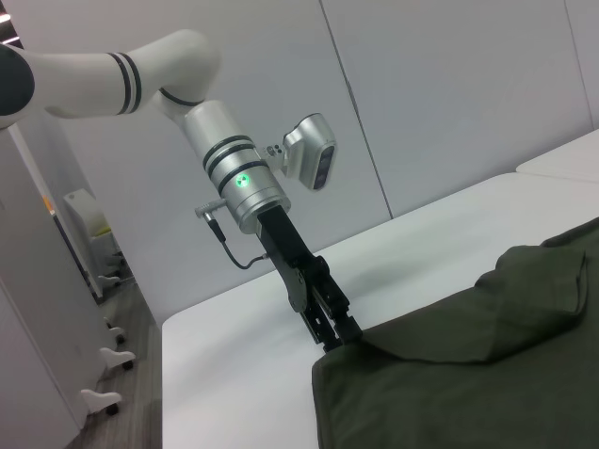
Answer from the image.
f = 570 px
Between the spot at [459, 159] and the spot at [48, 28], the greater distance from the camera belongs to the spot at [459, 159].
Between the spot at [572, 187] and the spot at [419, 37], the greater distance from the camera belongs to the spot at [419, 37].
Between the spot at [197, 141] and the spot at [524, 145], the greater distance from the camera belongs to the spot at [524, 145].
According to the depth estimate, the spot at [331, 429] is 0.441 metres from the camera.
